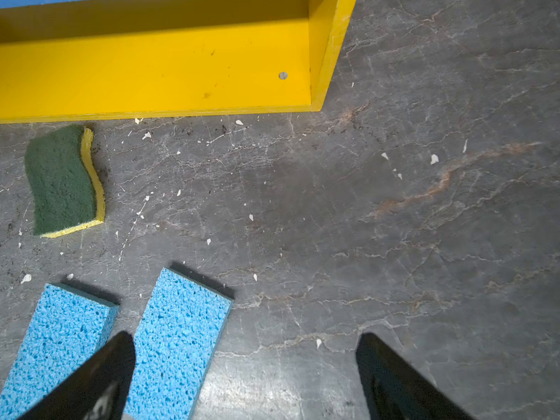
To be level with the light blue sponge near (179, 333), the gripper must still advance 3 in.
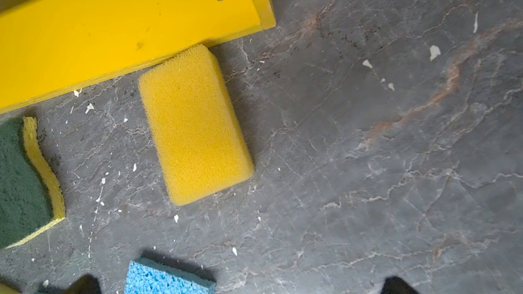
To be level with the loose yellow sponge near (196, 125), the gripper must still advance 6 in.
